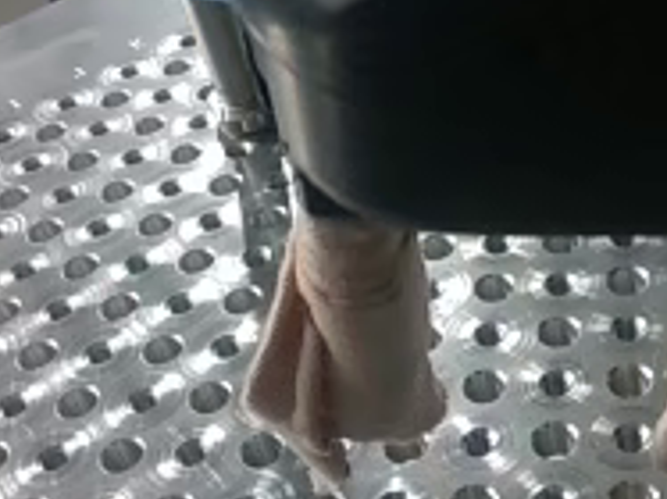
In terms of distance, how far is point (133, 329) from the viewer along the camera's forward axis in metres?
0.25

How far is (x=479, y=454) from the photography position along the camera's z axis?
7.78 inches

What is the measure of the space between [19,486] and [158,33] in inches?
6.69

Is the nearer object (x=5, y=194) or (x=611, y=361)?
(x=611, y=361)

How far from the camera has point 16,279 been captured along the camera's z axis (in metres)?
0.27

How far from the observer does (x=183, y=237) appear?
10.56 inches

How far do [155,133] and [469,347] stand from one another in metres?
0.12

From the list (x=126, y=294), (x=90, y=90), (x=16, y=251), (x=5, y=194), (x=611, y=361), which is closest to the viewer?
(x=611, y=361)

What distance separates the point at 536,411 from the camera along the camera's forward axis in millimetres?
201

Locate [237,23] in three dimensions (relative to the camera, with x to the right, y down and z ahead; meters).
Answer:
(-0.023, -0.056, 0.282)

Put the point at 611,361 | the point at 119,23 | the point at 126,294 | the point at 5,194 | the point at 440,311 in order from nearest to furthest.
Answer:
the point at 611,361
the point at 440,311
the point at 126,294
the point at 5,194
the point at 119,23

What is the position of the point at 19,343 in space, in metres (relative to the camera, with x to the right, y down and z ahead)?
(-0.068, 0.021, 0.252)

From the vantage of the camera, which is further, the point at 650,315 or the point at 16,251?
the point at 16,251

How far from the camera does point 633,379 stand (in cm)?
20.4

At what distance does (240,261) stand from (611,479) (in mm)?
107

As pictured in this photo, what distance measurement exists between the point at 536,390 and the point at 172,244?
0.10m

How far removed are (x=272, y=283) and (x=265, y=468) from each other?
5.3 cm

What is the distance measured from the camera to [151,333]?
245 millimetres

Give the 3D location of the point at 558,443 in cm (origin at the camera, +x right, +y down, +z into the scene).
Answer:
(4.2, 3.6, 19.8)

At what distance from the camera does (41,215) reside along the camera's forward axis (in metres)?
0.29

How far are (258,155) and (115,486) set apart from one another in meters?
0.10

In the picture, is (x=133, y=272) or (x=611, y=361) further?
(x=133, y=272)

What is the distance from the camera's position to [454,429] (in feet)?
0.67
